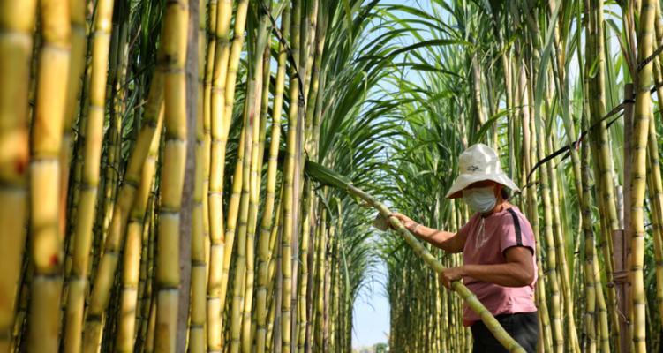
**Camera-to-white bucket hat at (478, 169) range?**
~4.42 meters

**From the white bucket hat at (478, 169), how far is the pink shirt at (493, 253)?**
~0.40 meters

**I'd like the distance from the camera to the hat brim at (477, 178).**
~4.35 meters

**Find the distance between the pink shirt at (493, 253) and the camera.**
~4.26 meters

